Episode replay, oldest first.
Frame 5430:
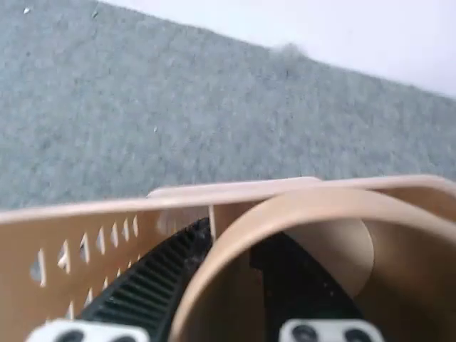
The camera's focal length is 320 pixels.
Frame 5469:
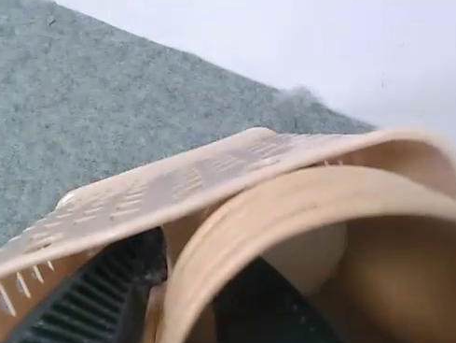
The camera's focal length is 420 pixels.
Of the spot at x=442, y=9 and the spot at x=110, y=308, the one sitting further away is the spot at x=442, y=9.
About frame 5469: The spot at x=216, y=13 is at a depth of 12.4 inches.
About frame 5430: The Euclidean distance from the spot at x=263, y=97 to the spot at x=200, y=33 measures 4.5 inches.
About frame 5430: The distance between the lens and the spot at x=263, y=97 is 13.0 inches.
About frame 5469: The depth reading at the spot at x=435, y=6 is 10.5 inches.
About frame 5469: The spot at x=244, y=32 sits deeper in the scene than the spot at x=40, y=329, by 9.1 inches.
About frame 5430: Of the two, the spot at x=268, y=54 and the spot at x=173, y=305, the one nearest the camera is the spot at x=173, y=305.
